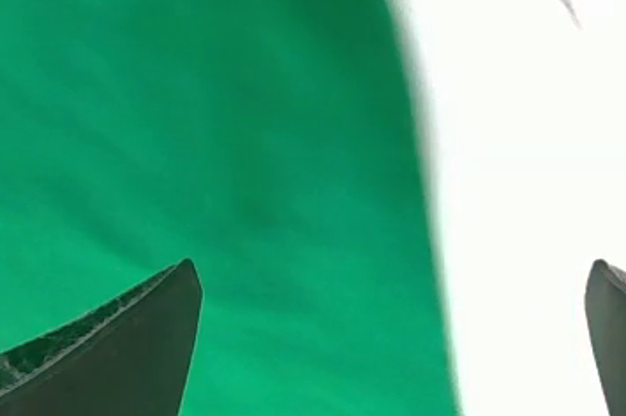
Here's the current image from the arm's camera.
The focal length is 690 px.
<question>On which side, left or right, of the fingers is the green cloth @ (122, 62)?</question>
<answer>left</answer>
<question>Along the viewing direction, how far away is the green cloth? Answer in inches. Round it. Leave out the unit.</question>
<answer>6</answer>
